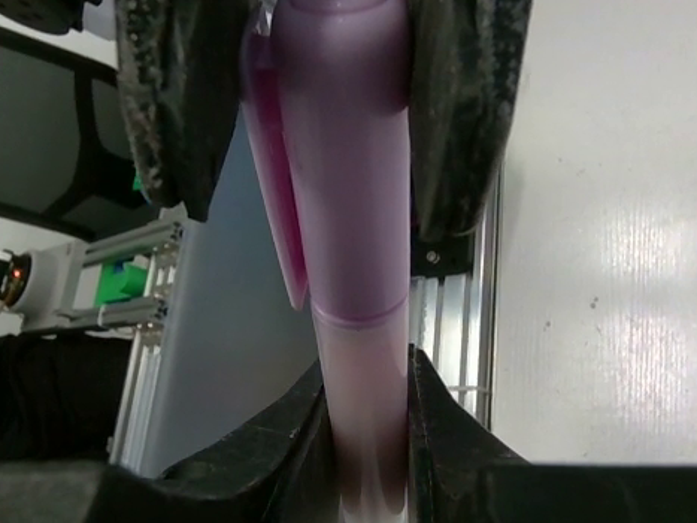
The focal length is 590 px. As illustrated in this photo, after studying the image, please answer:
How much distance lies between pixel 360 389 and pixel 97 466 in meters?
0.063

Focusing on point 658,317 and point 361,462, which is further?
point 658,317

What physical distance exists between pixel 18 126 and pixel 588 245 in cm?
131.9

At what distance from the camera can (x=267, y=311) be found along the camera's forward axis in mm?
701

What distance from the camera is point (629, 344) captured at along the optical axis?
16.29 inches

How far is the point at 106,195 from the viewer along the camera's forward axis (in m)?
1.467

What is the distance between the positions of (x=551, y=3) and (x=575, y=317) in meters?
0.316

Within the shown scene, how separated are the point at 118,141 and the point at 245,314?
3.154ft

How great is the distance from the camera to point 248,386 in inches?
26.90

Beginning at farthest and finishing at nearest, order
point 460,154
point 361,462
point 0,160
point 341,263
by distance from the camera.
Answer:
point 0,160
point 361,462
point 341,263
point 460,154

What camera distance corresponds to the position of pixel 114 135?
1502 mm

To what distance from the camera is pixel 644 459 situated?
15.07 inches

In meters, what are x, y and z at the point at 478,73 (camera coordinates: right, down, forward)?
(0.011, -0.015, 0.048)

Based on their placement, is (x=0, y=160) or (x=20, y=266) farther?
(x=0, y=160)

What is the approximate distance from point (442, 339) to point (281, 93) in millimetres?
477

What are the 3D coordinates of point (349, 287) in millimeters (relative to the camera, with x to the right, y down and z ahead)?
(0, 4, 80)

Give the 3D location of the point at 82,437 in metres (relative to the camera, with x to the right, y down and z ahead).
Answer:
(-0.446, 0.296, 1.010)

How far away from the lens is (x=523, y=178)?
523 millimetres

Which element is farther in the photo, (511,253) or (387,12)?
(511,253)

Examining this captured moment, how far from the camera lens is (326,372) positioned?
9.7cm

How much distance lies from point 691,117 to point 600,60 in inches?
4.15

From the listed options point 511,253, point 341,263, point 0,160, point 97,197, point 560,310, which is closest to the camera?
point 341,263

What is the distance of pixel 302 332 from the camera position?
65.1 centimetres
